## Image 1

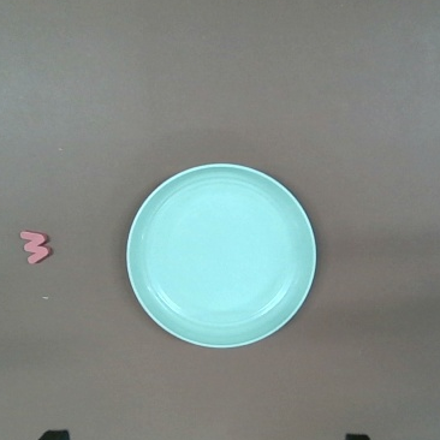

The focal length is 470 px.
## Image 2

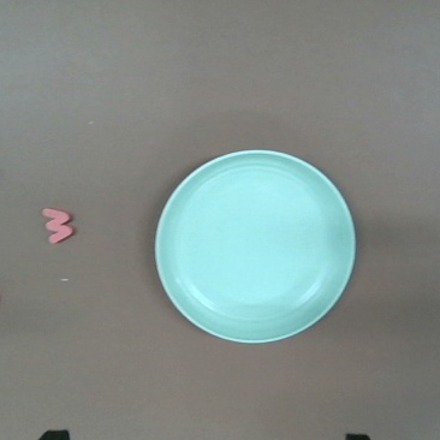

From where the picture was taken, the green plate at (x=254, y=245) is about 48 centimeters away.
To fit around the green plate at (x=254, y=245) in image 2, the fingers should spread 20 centimeters.
